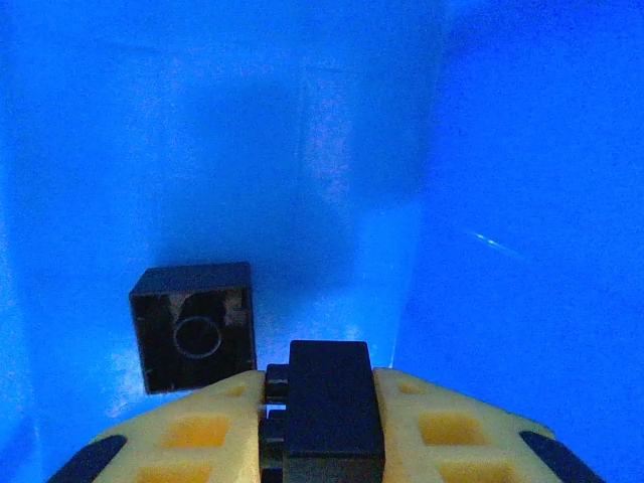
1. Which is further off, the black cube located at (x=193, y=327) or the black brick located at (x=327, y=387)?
black cube
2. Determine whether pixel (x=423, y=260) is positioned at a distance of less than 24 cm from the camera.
yes
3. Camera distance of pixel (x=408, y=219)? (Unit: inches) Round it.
5
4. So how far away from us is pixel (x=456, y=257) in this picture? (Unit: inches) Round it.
4
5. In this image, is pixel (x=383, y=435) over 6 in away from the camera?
no
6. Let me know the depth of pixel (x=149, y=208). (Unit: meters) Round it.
0.12
